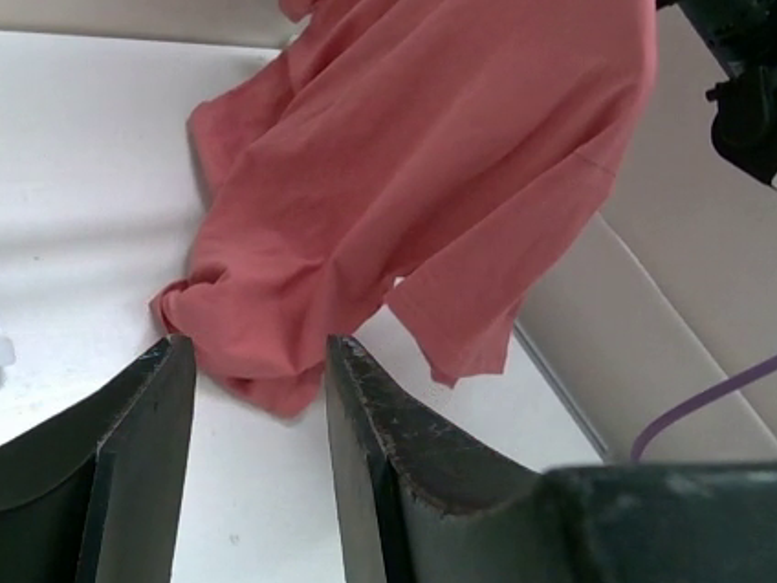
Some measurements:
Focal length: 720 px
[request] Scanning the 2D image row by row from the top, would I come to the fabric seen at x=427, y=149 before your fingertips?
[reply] yes
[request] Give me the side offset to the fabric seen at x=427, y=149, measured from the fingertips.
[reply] right by 11.7 centimeters
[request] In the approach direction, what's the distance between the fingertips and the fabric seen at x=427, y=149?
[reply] ~33.5 centimeters
